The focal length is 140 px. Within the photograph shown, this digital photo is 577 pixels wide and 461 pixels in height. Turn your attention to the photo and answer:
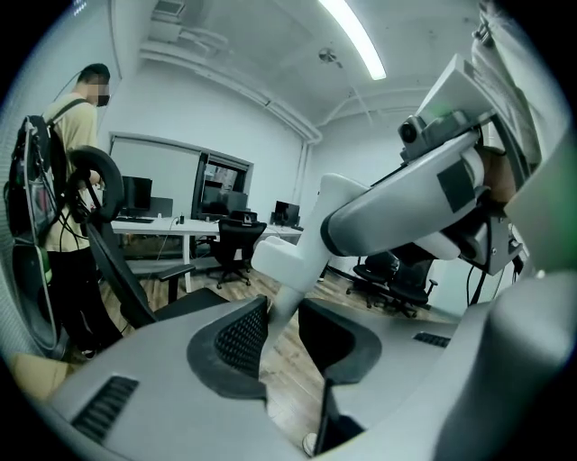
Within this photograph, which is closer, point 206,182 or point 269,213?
point 206,182

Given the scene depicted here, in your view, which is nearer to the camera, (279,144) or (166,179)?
(166,179)

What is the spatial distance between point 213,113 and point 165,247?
2374mm

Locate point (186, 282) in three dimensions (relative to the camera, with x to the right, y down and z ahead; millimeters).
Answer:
(-1089, 561, 1253)

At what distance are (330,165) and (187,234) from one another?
2.874 metres

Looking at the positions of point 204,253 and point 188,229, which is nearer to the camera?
point 188,229

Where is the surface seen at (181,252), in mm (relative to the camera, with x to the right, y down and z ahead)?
(-1820, 373, 2043)

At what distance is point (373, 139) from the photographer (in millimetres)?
2035

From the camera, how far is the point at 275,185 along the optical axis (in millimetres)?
2552

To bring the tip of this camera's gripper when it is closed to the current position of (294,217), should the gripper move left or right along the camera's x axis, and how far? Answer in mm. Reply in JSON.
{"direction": "right", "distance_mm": 173}

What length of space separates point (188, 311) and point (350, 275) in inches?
103.52

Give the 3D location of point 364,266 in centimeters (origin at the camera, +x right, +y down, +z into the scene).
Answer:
(127.1, 55.8, 197.2)

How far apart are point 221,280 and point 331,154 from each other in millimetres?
3146

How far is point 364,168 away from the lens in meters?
2.224

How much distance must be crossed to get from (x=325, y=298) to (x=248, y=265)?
1.387m

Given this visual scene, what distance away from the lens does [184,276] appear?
1534 mm

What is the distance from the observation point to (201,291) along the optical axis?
0.812 metres

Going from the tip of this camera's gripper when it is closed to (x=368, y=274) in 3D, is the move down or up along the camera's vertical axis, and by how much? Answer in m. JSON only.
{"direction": "down", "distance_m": 0.543}

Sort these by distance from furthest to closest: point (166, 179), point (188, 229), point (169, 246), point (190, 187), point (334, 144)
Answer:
point (334, 144) > point (169, 246) > point (190, 187) > point (166, 179) > point (188, 229)

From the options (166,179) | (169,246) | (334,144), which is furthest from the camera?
(334,144)

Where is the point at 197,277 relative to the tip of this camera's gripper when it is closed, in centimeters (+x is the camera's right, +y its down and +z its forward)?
(-120.9, 58.6, 152.4)

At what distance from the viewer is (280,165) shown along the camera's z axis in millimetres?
2531

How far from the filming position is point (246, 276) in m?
1.800

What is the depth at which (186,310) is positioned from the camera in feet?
2.000

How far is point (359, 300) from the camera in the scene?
5.845ft

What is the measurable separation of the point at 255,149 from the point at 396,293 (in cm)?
293.9

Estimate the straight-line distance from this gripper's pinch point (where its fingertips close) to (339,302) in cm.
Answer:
198.3
